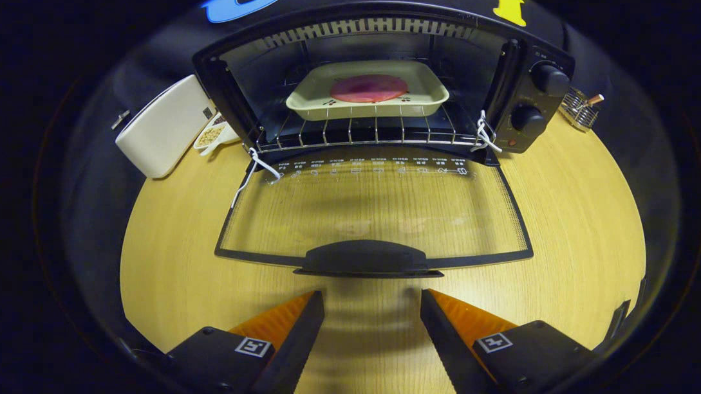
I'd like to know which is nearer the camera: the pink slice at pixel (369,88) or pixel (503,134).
pixel (503,134)
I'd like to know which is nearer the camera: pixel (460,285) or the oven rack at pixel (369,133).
pixel (460,285)
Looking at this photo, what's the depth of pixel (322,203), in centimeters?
approx. 21.6 cm
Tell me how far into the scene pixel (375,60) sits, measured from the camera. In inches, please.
approx. 8.8 in
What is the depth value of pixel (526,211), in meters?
approx. 0.172 m
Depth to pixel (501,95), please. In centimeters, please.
approx. 13.2 cm
